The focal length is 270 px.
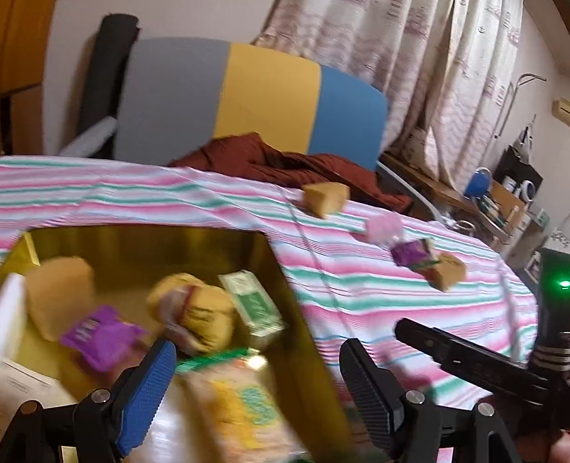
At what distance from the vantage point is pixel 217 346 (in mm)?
194

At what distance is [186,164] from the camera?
595 mm

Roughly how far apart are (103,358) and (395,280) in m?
0.393

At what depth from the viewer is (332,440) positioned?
0.449ft

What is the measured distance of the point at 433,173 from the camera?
1.358 meters

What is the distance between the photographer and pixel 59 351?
15.0 centimetres

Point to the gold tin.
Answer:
(121, 241)

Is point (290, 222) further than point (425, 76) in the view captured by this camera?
No

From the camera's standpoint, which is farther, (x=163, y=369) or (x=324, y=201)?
(x=324, y=201)

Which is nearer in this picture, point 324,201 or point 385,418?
point 385,418

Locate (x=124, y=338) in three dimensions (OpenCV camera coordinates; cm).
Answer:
(-12.3, 8.0, 17.0)

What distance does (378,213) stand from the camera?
620 mm

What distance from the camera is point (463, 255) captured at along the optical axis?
62.1 cm

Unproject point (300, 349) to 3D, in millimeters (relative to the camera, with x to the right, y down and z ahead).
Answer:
(13, 91, 196)

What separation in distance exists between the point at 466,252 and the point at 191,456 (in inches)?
31.38

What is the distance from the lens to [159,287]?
20.3 cm

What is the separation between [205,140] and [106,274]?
0.826m

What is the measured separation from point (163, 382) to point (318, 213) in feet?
1.386
